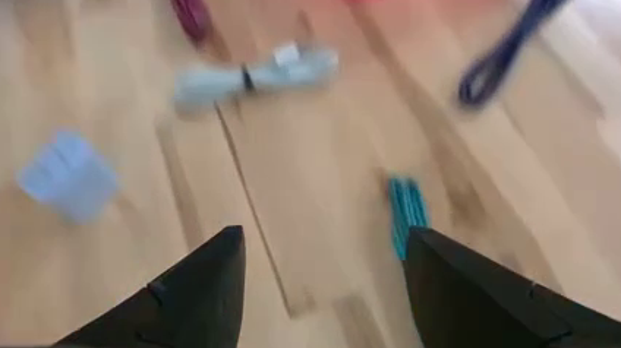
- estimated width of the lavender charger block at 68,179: 5.1 centimetres
